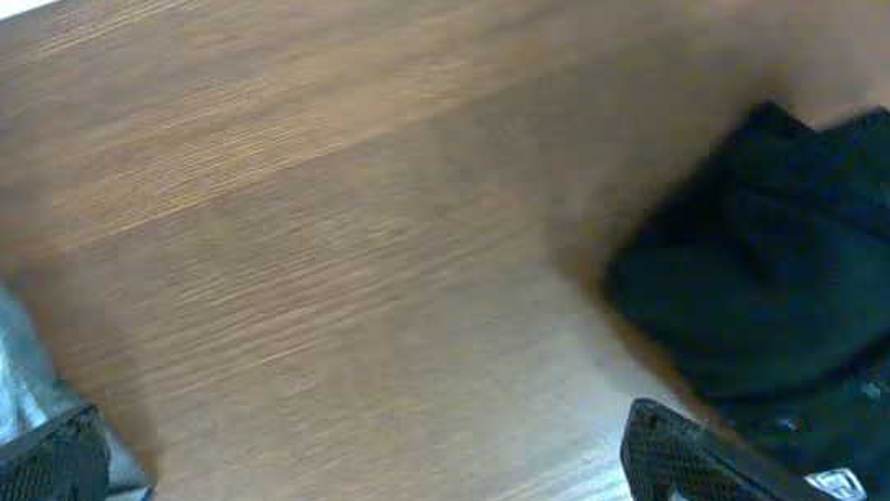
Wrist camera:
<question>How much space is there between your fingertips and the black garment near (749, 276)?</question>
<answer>About 287 millimeters straight-line.</answer>
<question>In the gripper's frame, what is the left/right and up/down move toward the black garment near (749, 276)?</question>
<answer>It's 209 millimeters to the right and 72 millimeters down in the gripper's frame.</answer>
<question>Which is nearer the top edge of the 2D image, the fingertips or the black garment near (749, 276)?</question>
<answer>The black garment near (749, 276) is closer to the top edge than the fingertips.</answer>
